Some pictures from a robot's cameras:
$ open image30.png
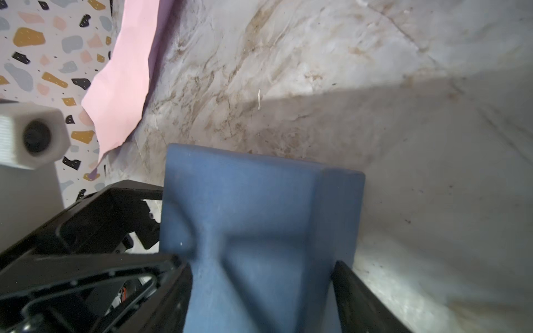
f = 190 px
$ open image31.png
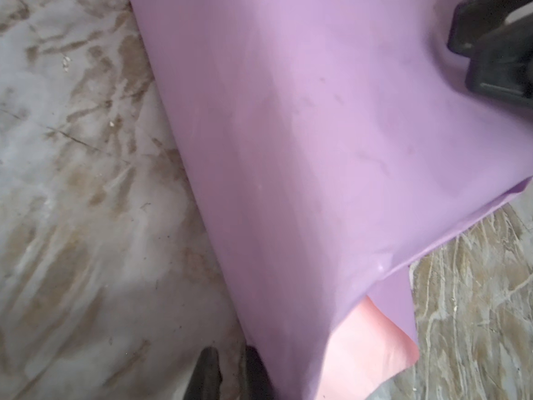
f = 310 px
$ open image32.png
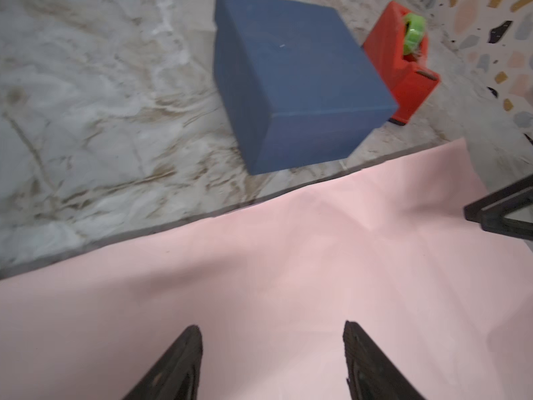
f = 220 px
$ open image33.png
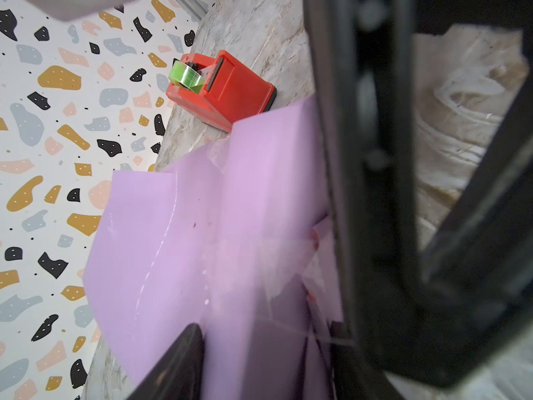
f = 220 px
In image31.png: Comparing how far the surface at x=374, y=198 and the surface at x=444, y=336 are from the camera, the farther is the surface at x=444, y=336.
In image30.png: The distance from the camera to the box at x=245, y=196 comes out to 9.4 cm.
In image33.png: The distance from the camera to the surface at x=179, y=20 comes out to 60.5 cm.
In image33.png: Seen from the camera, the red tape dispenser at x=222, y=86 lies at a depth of 21.9 cm.
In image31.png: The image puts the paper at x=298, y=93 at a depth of 6.7 cm.
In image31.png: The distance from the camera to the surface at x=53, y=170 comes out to 10.1 cm.
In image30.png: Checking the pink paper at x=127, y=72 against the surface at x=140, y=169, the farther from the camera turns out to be the pink paper at x=127, y=72.
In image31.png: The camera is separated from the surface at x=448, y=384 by 19.2 cm.
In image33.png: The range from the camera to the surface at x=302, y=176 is 8.1 cm.
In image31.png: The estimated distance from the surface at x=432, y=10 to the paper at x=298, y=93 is 7.3 cm.
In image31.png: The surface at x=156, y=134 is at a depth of 12.5 cm.
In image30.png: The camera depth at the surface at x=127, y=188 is 17.0 cm.
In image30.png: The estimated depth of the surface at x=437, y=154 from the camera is 10.3 cm.
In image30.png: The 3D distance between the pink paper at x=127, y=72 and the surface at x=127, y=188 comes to 42.5 cm.
